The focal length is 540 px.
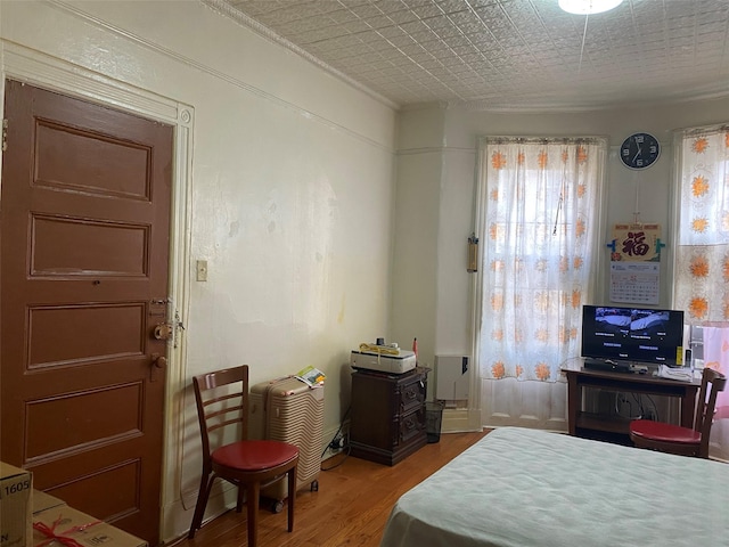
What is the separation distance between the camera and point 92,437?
7.52ft

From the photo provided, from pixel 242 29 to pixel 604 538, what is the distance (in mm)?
2911

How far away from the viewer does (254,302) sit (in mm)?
3146

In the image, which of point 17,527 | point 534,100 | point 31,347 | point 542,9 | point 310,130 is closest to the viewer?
point 17,527

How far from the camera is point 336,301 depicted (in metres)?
3.95

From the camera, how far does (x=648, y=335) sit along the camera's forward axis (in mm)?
3889

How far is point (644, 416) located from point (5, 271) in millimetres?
4255

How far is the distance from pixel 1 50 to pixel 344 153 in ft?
7.76

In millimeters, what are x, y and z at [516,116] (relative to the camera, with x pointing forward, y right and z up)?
(4512, 1279, 1318)

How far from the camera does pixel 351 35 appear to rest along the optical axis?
318 cm

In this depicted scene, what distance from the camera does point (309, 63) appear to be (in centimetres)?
353

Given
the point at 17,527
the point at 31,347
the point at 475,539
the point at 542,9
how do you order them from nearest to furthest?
the point at 17,527 < the point at 475,539 < the point at 31,347 < the point at 542,9

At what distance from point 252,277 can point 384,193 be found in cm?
181

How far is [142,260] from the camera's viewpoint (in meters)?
2.49

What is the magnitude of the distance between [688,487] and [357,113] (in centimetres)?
319

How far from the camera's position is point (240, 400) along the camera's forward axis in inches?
122

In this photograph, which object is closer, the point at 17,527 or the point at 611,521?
the point at 17,527

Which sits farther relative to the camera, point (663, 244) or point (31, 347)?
point (663, 244)

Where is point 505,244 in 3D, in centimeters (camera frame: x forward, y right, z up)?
(448, 117, 24)

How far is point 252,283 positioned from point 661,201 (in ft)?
10.5

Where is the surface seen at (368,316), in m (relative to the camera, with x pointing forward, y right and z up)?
(4.40, 0.03, -0.35)

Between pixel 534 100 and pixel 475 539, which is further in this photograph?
pixel 534 100

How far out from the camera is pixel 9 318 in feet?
6.48
